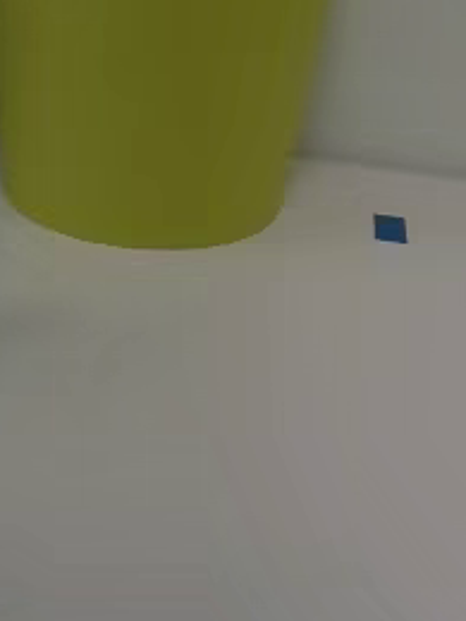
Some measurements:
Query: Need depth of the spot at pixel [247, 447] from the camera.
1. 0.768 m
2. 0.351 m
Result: 2. 0.351 m
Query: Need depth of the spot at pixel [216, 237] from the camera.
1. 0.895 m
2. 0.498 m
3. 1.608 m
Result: 2. 0.498 m
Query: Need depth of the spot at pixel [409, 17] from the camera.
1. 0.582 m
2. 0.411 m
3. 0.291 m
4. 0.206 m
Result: 1. 0.582 m
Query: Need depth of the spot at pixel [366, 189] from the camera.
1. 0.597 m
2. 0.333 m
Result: 1. 0.597 m
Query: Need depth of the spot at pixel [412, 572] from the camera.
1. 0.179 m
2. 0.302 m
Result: 2. 0.302 m
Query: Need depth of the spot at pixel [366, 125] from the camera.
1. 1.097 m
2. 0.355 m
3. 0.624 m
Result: 3. 0.624 m
